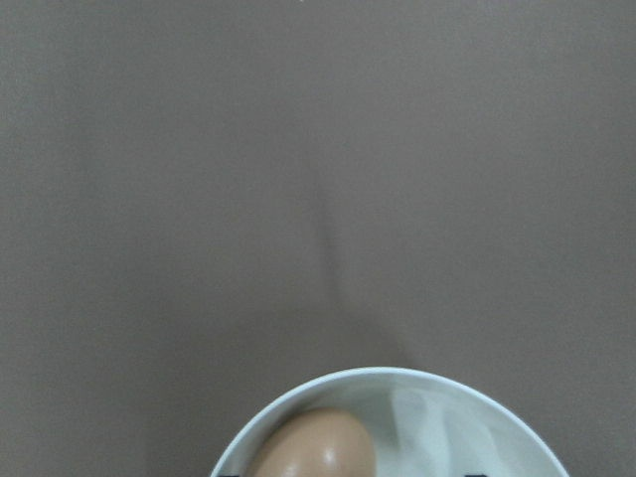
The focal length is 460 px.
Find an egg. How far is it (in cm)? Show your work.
Location: (325, 441)
Edge pixels: (265, 442), (372, 442)
Size in the image = 372 - 265 = 107 px
True size ≈ 3.9 cm
Depth = focal length × true size / size in the image = 460 × 3.9 / 107 = 16.8 cm
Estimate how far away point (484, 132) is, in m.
0.20
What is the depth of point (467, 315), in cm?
19.3
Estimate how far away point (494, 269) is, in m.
0.20
